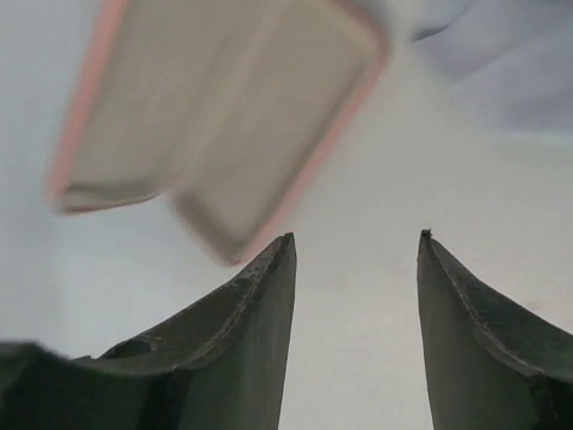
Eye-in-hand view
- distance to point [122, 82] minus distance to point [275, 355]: 136 mm
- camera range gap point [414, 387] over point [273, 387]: 171 mm
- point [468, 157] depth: 231 mm
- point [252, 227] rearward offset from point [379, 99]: 69 mm
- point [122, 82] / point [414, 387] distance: 216 mm
